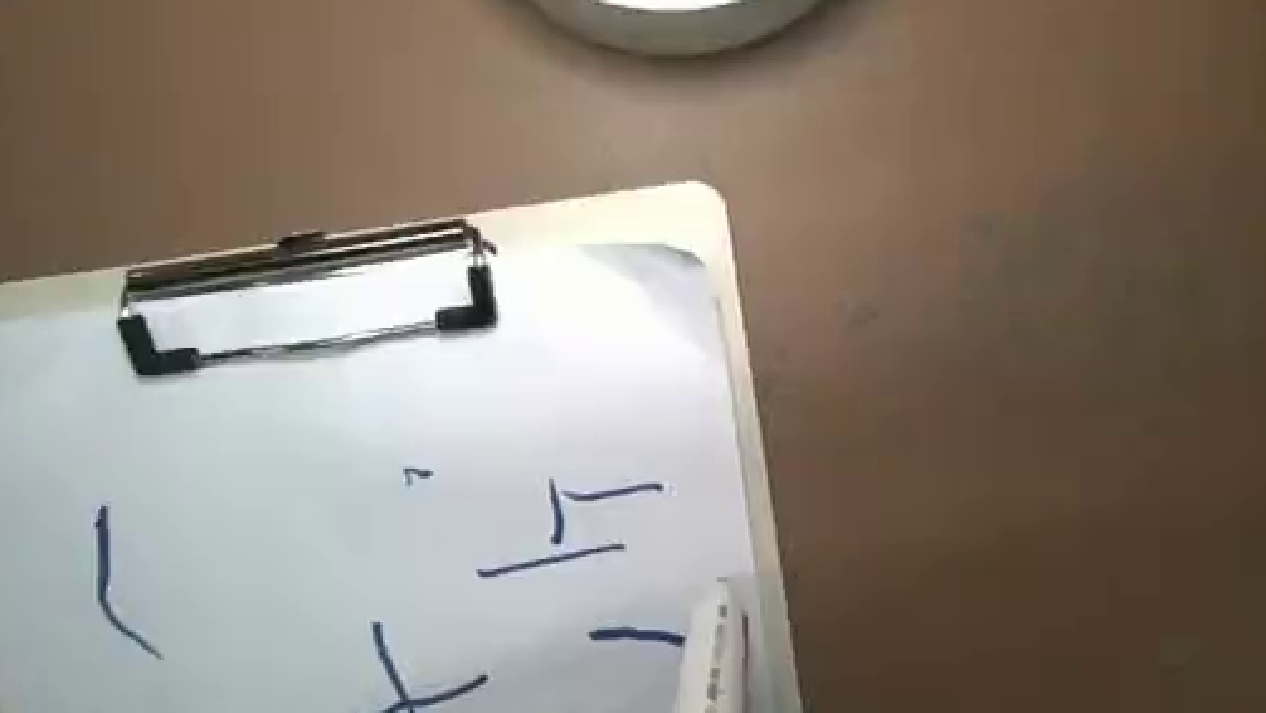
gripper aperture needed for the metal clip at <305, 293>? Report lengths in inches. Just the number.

1.2

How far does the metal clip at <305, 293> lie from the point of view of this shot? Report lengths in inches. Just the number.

10.0

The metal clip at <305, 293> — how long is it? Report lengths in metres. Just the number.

0.096

